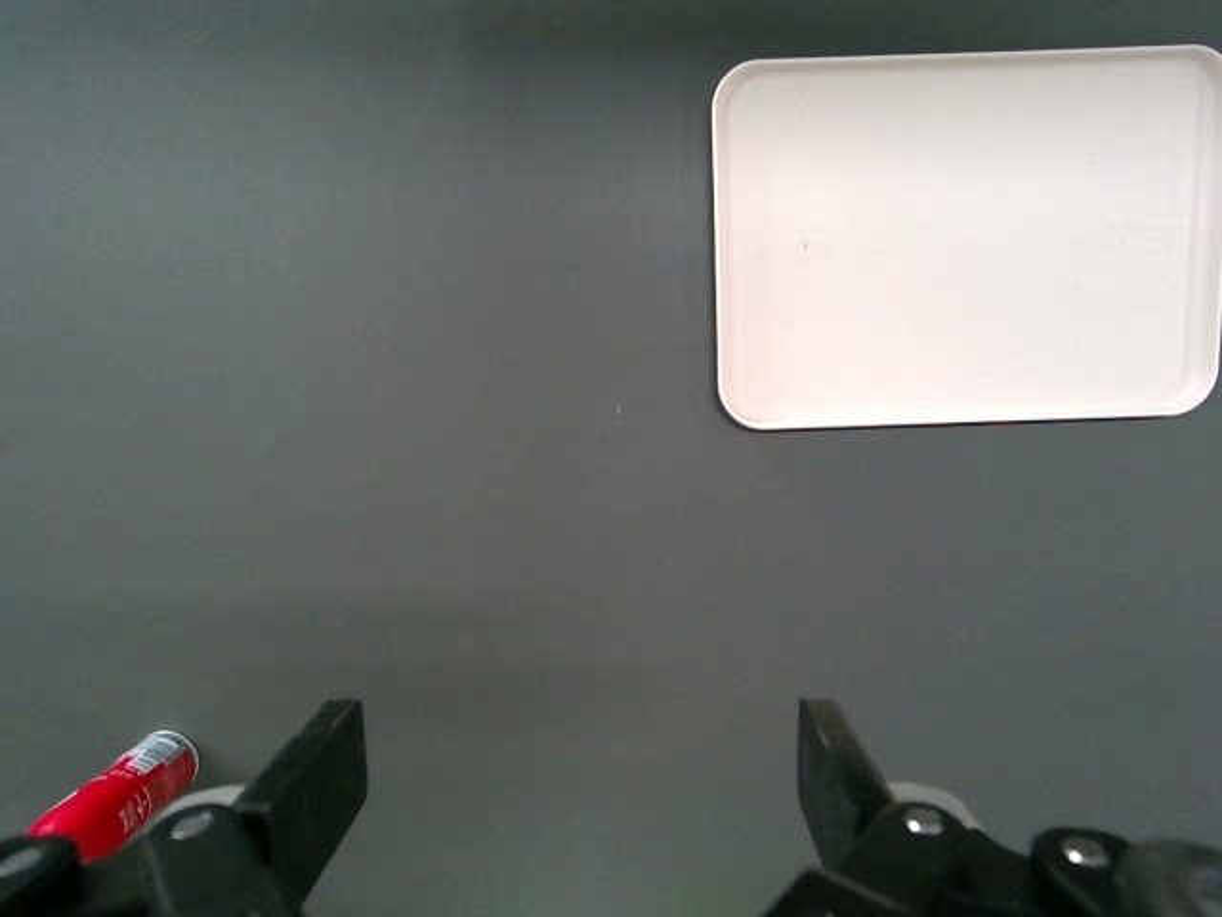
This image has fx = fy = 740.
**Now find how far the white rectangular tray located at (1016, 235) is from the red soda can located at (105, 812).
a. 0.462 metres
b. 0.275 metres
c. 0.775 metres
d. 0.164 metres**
c.

